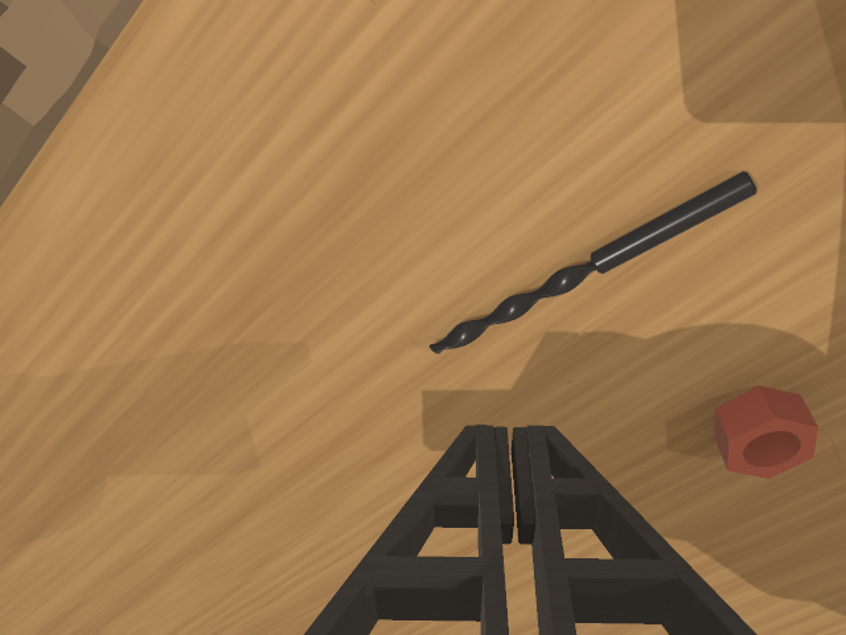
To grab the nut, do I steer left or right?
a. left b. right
b
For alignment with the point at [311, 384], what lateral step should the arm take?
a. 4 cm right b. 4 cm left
b
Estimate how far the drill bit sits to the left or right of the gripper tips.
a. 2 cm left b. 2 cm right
b
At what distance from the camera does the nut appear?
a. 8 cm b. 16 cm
b
